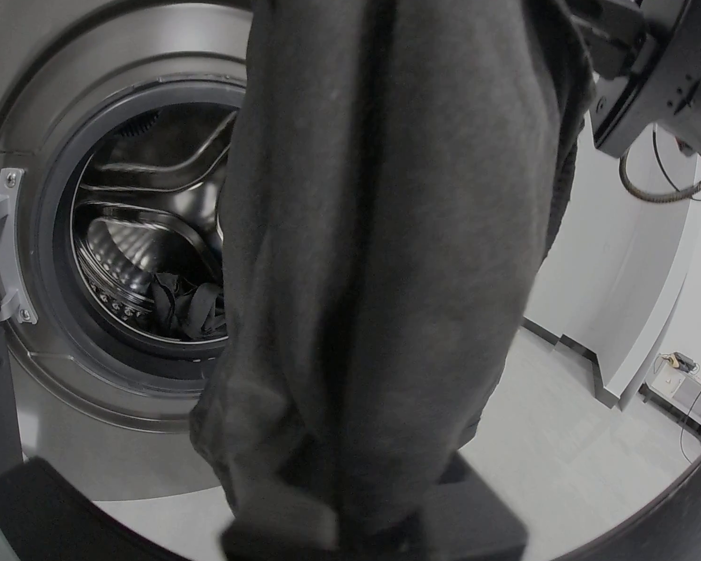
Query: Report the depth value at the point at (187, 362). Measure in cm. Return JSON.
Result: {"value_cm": 27.9}
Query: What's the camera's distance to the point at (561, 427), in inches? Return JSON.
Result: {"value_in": 30.6}
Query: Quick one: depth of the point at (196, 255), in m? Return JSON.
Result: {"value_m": 0.447}
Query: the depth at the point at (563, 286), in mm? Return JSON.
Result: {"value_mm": 1746}
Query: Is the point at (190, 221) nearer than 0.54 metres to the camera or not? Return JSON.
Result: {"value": true}
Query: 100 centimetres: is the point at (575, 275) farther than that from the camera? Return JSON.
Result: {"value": true}
